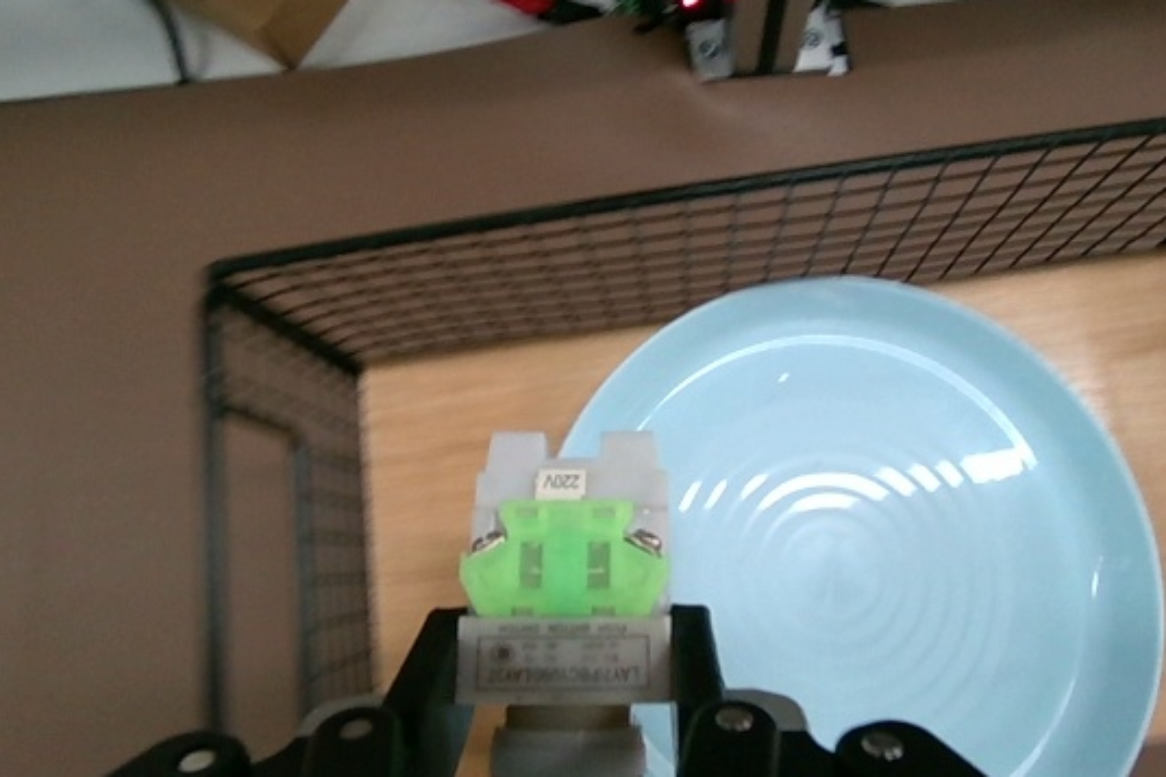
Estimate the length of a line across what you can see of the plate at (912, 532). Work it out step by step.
Physical size: about 18.0 cm
Opposite edges: (631, 355), (1156, 693)
Size in pixels = sqrt((1156 - 631)^2 + (693 - 355)^2) = 624 px
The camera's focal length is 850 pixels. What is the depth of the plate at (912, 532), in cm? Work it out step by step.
Distance = focal length * physical size / size in pixels = 850 * 18.0 / 624 = 24.5 cm
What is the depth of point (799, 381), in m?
0.279
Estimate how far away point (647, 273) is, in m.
0.255
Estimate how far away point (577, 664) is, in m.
0.145
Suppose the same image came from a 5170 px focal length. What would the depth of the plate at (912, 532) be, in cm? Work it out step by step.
Distance = focal length * physical size / size in pixels = 5170 * 18.0 / 624 = 149.1 cm
